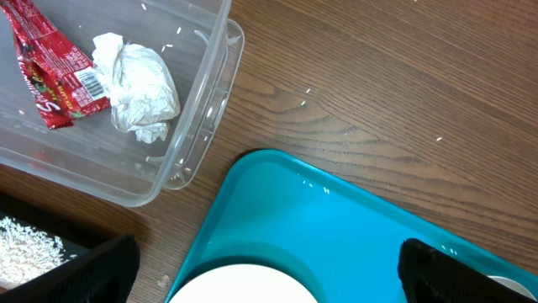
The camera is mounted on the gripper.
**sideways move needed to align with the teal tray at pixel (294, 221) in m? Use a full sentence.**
The lateral move that lines the hand up with the teal tray is 0.028 m to the right.

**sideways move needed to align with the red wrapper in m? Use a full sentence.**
The lateral move that lines the hand up with the red wrapper is 0.196 m to the left.

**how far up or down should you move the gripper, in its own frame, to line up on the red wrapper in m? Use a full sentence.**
For the arm to point straight at the red wrapper, its up/down shift in the gripper's own frame is 0.033 m up.

